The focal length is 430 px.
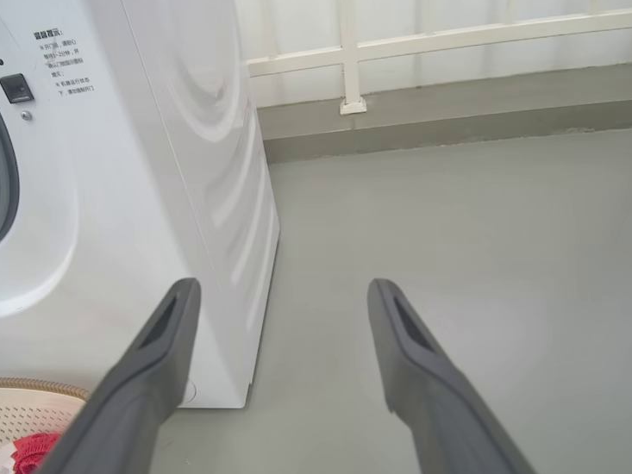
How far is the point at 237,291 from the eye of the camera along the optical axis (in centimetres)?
58.1

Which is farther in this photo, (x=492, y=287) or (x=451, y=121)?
(x=451, y=121)

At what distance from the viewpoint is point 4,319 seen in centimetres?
47.3

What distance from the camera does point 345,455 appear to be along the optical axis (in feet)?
1.754

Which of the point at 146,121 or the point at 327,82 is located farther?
the point at 327,82

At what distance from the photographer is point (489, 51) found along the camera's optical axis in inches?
52.30

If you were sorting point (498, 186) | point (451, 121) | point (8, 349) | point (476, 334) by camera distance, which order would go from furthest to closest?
point (451, 121) → point (498, 186) → point (476, 334) → point (8, 349)

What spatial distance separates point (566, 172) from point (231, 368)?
0.881 m

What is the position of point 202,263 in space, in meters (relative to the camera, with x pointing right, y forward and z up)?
(-0.126, 0.453, -0.029)

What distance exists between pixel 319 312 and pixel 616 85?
1.043 metres

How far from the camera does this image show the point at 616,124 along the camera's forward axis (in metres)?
1.137

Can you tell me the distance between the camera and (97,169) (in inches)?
13.82

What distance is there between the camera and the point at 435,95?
4.290ft

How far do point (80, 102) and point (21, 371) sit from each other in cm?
43.8

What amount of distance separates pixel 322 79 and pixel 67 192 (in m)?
1.076

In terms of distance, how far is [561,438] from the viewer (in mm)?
529

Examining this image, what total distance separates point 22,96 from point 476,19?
118.8 centimetres

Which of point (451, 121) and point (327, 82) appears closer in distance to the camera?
point (451, 121)

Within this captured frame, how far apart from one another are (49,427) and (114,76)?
497 mm

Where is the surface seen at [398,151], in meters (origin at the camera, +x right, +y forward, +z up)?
(0.223, 1.211, 0.235)

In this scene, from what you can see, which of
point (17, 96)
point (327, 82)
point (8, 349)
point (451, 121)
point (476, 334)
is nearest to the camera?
point (17, 96)

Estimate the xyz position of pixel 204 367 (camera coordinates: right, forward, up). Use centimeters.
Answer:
(-14.1, 51.6, -16.5)

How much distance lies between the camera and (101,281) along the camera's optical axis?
42.9 cm
